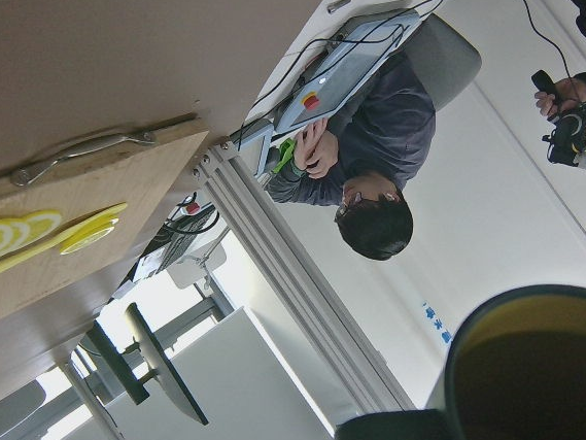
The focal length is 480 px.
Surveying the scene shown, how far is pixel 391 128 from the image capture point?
1.293m

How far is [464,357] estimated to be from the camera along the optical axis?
5.92 inches

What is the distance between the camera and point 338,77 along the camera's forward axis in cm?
91.9

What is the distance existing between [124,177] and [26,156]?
102mm

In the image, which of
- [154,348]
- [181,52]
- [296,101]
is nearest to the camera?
[181,52]

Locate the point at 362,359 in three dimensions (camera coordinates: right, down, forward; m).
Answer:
(0.075, 0.151, 0.517)

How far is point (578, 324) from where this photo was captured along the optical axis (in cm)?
13.9

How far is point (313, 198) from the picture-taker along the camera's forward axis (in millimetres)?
1552

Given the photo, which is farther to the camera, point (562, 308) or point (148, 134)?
point (148, 134)

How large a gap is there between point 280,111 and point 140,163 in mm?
541

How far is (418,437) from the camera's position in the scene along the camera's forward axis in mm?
112

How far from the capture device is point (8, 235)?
1.194 ft

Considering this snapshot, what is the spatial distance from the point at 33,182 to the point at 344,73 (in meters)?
0.682

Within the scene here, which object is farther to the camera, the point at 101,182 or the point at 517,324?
the point at 101,182

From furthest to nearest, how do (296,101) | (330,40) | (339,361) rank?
(296,101) → (330,40) → (339,361)

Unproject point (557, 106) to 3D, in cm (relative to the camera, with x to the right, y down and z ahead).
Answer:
(57.7, -24.7, 103.0)

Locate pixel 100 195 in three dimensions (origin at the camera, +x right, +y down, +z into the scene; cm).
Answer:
(-17.3, -2.2, 43.6)

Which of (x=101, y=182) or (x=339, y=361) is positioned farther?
(x=339, y=361)

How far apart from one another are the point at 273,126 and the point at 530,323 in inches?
33.16

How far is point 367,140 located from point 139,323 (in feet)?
2.548

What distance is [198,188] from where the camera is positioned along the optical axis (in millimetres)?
641

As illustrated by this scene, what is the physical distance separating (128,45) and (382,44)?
0.708 metres

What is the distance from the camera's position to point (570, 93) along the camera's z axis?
3.393 feet
